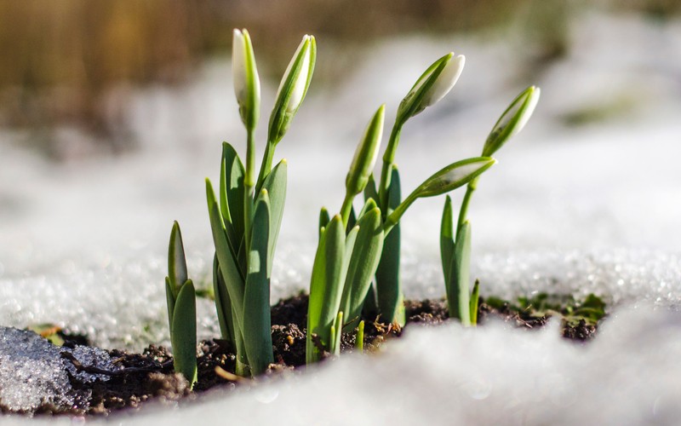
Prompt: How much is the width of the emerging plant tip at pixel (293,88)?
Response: 0.8 centimetres

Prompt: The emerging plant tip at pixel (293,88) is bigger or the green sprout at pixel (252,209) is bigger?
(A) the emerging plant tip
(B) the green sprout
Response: B

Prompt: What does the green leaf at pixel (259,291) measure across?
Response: 0.7 centimetres

